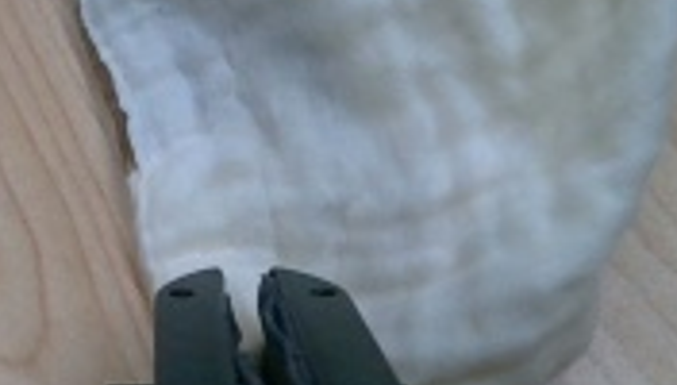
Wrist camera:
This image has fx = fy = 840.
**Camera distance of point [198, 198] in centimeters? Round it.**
10 cm

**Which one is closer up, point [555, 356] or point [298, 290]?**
point [298, 290]

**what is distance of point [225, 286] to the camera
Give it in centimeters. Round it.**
9 cm

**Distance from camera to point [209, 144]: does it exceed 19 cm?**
nope

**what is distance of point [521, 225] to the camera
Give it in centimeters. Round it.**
11 cm

